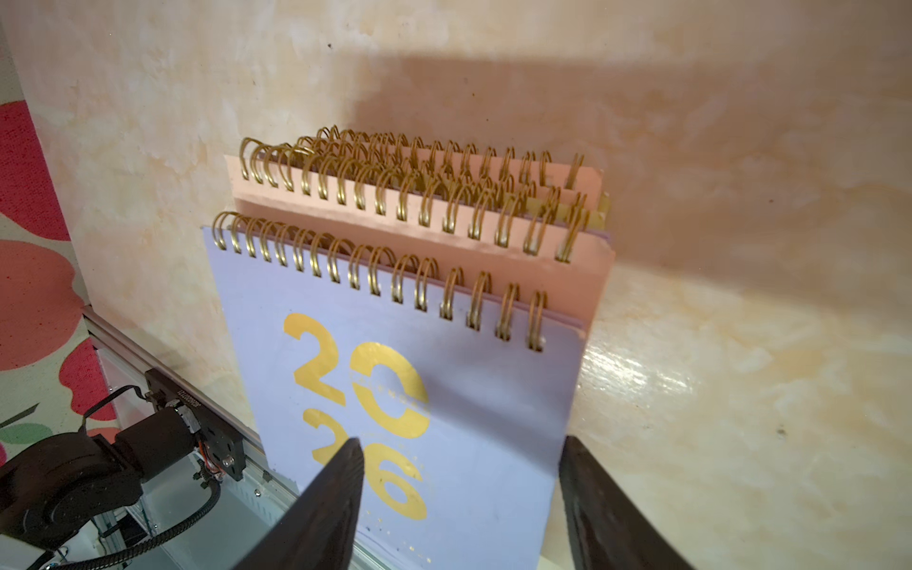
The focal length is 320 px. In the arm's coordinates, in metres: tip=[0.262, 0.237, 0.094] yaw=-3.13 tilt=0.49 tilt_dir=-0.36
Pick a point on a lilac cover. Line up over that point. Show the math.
Lilac cover: pixel (419, 384)
Going straight down, the gripper lands at: (476, 429)
Error right in the image ≈ -0.022 m
Error up in the image ≈ 0.011 m
Image right, in the arm's axes = (cos(yaw), sin(yaw)) = (cos(-3.13), sin(-3.13)) = (-1.000, -0.012)
Image up, in the arm's axes = (-sin(yaw), cos(yaw)) = (0.012, -1.000)
Move = error right × image right + error up × image up = -0.022 × (-1.000, -0.012) + 0.011 × (0.012, -1.000) = (0.022, -0.011) m
New position = tip + move = (0.262, 0.237) + (0.022, -0.011) = (0.284, 0.226) m
Length of the move = √(0.022² + (-0.011)²) = 0.025 m
Lined up before the move (within 0.02 m)? 0.025 ≥ 0.02, so no
